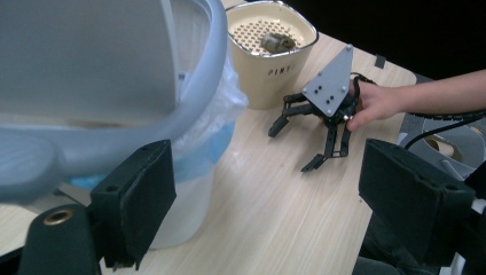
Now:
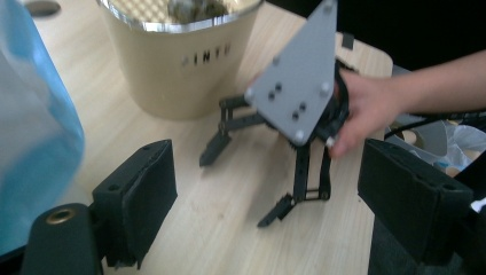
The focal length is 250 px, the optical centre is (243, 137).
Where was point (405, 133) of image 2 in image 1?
[441, 145]
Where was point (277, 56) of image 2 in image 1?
[321, 72]
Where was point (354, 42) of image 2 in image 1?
[385, 63]
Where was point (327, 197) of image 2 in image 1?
[345, 155]
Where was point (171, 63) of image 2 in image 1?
[261, 73]
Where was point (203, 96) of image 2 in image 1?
[274, 94]
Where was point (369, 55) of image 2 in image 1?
[397, 72]
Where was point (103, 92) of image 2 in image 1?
hidden
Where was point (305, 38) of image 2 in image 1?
[338, 63]
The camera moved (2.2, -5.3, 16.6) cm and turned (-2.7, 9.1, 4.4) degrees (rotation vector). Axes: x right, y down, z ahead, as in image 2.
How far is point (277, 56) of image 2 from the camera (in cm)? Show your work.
Match in image 1: (321, 72)
Lens distortion: small
Without the rotation = (321, 72) rotated by (2.7, -9.1, -4.4) degrees = (274, 58)
Shift in x = 274 - 277 = -3 px, too small to triangulate
Depth: about 16.6 cm
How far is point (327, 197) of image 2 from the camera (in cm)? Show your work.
Match in image 1: (345, 155)
Lens distortion: small
Without the rotation = (345, 155) rotated by (2.7, -9.1, -4.4) degrees = (302, 137)
Shift in y = 137 - 197 = -60 px
Pixels from centre = 137 - 137 = 0 px
Depth = (focal length * move down - pixels from centre * move ahead) / shift = (250 * (-5.3) - 0 * 16.6) / (-60) = (-1325 - 0) / (-60) = -1325 / (-60) = 22.1 cm
